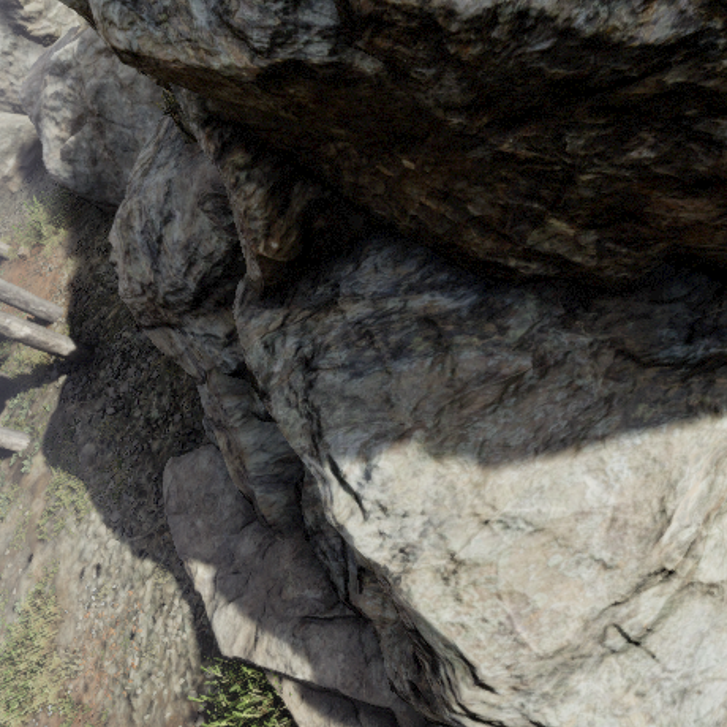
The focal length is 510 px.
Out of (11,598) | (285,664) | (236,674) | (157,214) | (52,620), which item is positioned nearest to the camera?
(285,664)

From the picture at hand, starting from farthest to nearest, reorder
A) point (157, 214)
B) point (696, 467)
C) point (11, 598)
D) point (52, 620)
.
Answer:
point (11, 598) → point (52, 620) → point (157, 214) → point (696, 467)

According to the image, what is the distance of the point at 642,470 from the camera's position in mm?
2793

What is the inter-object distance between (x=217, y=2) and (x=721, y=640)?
4014 millimetres

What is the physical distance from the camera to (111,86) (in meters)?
10.3

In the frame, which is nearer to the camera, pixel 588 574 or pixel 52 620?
pixel 588 574

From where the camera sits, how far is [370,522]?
10.3ft

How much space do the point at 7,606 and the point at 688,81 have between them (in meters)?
11.8

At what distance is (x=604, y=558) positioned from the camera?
9.16ft

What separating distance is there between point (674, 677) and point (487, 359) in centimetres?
200

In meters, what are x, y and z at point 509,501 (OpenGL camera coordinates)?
(0.83, -0.77, -2.89)

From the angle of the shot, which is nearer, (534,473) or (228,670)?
(534,473)

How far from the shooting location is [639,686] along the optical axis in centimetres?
291

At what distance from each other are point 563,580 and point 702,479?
0.95 meters

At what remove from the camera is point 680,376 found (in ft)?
9.27

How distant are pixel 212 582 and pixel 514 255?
5.66 meters

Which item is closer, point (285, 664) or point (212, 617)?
point (285, 664)

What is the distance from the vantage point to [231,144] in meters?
3.26

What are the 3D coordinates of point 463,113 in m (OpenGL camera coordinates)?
(0.40, 1.00, -1.91)

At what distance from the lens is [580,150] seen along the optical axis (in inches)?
73.4

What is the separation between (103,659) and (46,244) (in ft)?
36.1

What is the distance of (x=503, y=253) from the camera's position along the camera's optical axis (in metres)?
2.72

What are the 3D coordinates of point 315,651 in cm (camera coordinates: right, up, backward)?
(-45, -273, -513)
